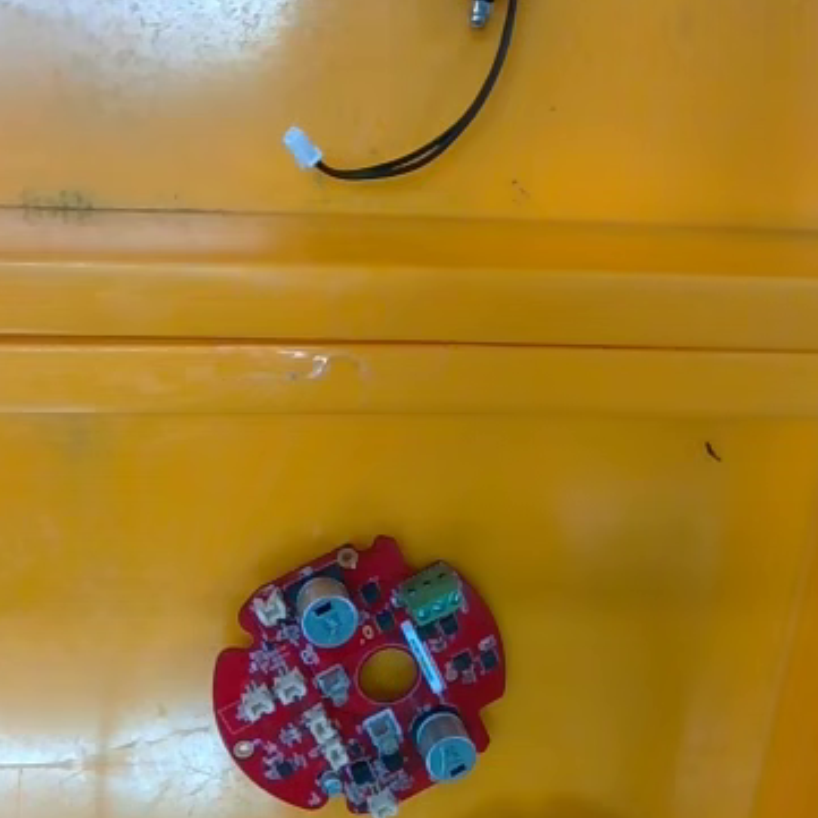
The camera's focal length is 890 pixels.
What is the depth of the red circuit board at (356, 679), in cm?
28.0
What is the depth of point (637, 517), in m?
0.27
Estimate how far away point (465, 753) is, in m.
0.28
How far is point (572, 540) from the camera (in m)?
0.28
